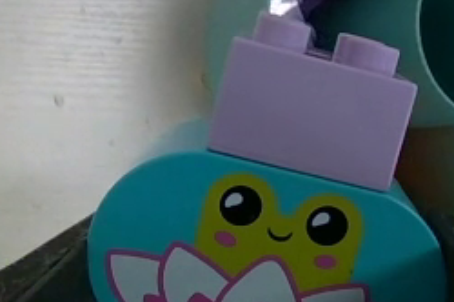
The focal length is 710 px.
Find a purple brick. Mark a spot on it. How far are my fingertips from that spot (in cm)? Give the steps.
Where the fingertips would meet: pixel (273, 226), depth ≈ 14.9 cm
Purple brick: pixel (302, 110), depth ≈ 11.6 cm
Forward = object depth - fingertip depth = 11.6 - 14.9 = -3.3 cm
Right of the fingertips ≈ 0.6 cm
Down from the fingertips ≈ -2.2 cm
Distance = √(forward² + right² + down²) = √((-3.3)² + 0.6² + (-2.2)²) = 4.0 cm
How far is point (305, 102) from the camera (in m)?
0.115
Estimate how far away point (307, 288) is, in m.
0.122
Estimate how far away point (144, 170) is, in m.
0.116
